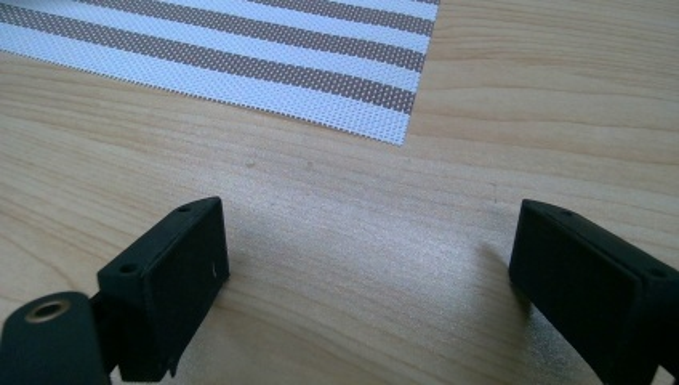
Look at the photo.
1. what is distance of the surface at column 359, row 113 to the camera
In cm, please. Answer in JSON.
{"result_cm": 13.0}
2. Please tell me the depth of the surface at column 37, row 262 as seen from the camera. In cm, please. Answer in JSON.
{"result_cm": 10.3}
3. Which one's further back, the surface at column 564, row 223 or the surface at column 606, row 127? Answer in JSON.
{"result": "surface at column 606, row 127"}
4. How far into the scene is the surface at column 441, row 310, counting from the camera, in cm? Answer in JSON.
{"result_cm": 9.7}
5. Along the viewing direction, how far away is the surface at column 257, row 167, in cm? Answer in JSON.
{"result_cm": 11.9}
